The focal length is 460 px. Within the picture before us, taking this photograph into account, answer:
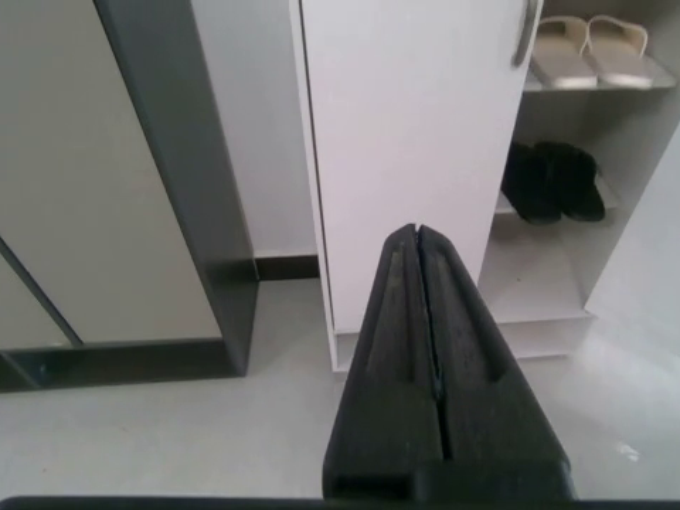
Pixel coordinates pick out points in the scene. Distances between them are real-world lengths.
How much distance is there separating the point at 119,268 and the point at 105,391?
0.349m

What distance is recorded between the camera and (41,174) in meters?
0.561

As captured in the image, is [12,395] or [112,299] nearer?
[112,299]

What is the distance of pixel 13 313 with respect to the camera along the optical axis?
2.416ft

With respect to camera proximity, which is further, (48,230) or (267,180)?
(267,180)

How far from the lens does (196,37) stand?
27.19 inches

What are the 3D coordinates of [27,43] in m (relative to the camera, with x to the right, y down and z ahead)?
(-0.289, -0.197, 0.458)

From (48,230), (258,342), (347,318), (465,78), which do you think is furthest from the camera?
(258,342)

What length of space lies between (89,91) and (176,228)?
0.190m

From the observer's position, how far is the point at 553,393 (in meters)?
0.847

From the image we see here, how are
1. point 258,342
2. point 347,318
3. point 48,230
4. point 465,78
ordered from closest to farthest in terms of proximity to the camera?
point 465,78
point 48,230
point 347,318
point 258,342

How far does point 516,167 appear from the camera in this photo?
0.737 metres

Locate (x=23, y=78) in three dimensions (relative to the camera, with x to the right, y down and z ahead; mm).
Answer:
(-308, -173, 482)

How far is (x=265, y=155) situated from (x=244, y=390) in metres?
0.437

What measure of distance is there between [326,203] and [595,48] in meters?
0.410

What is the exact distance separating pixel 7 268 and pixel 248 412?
0.433 m

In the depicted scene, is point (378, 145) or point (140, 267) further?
point (140, 267)

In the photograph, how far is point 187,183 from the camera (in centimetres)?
63.1

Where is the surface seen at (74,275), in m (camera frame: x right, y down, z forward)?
(-0.370, 0.029, 0.681)

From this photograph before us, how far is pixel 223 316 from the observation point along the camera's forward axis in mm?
765

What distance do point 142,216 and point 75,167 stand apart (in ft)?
0.292

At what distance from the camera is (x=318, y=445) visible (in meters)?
0.805

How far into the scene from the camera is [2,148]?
53.7cm
